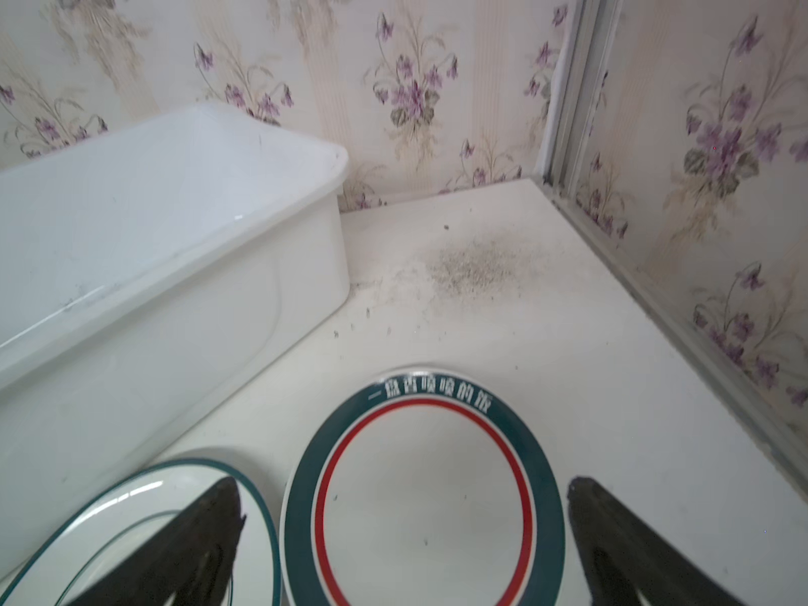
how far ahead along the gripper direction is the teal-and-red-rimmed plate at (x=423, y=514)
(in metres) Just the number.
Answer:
0.084
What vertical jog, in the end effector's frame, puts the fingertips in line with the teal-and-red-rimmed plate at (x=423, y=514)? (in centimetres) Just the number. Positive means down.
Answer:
+13.9
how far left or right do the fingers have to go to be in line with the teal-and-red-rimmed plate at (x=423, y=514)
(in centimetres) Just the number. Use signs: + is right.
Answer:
+1.7
